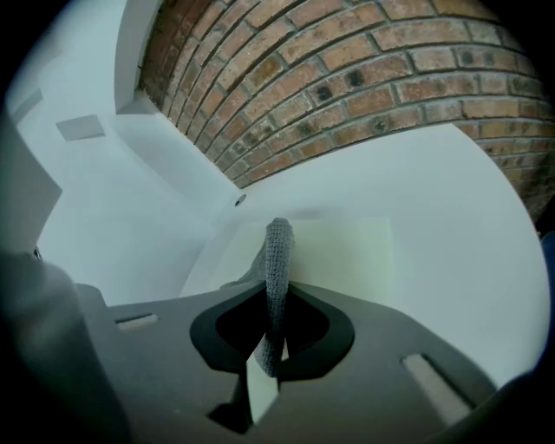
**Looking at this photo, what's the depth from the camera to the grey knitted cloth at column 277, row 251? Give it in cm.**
8.5 cm

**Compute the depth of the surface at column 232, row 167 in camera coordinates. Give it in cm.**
52.3 cm

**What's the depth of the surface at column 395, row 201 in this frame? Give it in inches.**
6.0 in

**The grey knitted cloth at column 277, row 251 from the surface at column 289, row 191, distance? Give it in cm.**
28.2 cm

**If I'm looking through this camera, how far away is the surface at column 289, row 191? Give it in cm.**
34.8 cm

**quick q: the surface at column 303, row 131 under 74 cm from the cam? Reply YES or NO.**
YES

